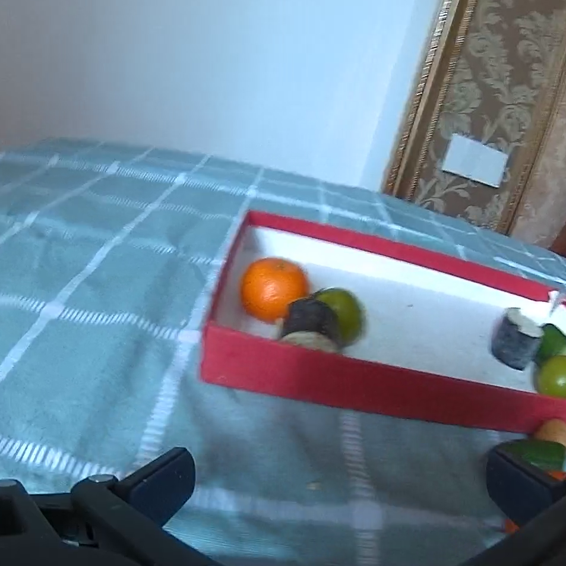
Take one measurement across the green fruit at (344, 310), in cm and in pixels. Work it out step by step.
Real size ≈ 3.4 cm
Opposite edges: (330, 288), (360, 336)
Size in the image = √((360 - 330)² + (336 - 288)²) = 57 px
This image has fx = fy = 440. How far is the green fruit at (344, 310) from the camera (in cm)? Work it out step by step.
Depth = focal length · real size / size in the image = 440 · 3.4 / 57 = 26.2 cm
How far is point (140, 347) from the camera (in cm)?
21.8
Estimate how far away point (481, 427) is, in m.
0.24
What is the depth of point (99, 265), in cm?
27.4
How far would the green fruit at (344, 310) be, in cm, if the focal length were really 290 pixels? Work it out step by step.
Depth = focal length · real size / size in the image = 290 · 3.4 / 57 = 17.3 cm
